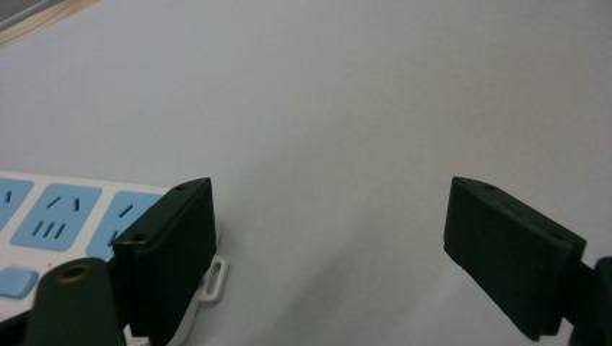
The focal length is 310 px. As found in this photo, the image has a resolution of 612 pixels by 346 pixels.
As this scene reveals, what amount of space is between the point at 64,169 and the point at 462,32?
0.312 meters

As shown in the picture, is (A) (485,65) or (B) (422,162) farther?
(A) (485,65)

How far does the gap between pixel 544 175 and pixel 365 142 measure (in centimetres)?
10.1

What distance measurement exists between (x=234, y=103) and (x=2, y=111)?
0.192 m

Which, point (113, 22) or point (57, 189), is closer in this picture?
point (57, 189)

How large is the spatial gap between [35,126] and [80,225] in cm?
14.3

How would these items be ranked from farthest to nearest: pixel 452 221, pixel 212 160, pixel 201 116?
pixel 201 116 > pixel 212 160 > pixel 452 221

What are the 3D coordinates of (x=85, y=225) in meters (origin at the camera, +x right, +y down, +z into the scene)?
(-0.106, 0.025, 0.150)

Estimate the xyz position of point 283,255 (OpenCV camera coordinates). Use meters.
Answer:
(-0.012, 0.043, 0.163)

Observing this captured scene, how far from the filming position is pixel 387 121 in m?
0.205

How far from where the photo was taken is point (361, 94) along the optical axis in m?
0.220

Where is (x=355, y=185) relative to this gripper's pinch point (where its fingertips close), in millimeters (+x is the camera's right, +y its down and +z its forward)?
(19, -1, 68)

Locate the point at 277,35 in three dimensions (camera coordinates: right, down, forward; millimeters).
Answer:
(-24, -119, 269)

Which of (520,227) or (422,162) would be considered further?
(422,162)

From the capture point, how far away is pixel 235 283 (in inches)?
6.19

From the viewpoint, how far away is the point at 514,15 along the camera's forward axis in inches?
10.07

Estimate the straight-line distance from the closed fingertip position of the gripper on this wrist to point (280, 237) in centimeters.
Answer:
6.5

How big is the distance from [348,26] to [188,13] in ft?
0.520

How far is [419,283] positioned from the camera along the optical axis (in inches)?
5.86

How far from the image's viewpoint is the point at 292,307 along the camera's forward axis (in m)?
0.149

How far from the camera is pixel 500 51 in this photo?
233 millimetres

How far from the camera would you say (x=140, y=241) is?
0.066 meters

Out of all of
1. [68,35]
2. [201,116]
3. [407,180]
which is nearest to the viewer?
[407,180]

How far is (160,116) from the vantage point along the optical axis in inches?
8.99

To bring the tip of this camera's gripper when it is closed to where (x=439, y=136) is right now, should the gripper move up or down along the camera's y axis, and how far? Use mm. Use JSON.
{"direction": "up", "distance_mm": 31}

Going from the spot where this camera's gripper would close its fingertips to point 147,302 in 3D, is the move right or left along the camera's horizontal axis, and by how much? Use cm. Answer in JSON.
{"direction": "left", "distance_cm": 4.4}

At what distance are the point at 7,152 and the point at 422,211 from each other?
28.5cm
